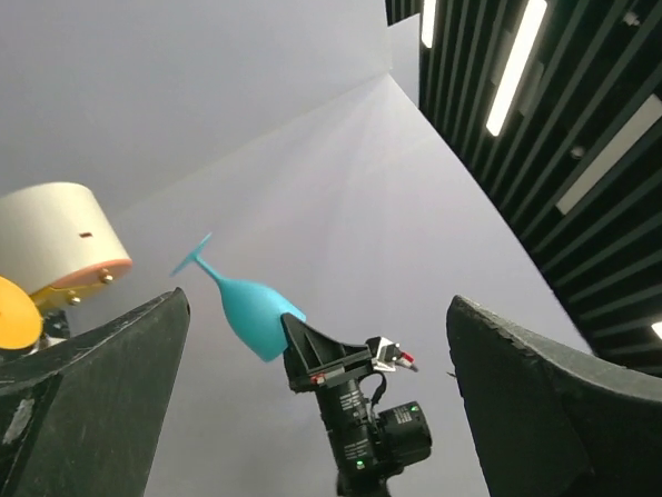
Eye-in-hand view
distance from camera to point (544,419)? No need to be exact. Spell it out. Answer: Eight centimetres.
From the camera's point of view, which is nearer: point (512,217) or point (196,168)? Answer: Point (196,168).
Range to point (81,42)? No need to be exact. Spell it out. Answer: Seventy-two centimetres.
point (109,413) or point (656,16) nearer to camera Answer: Point (109,413).
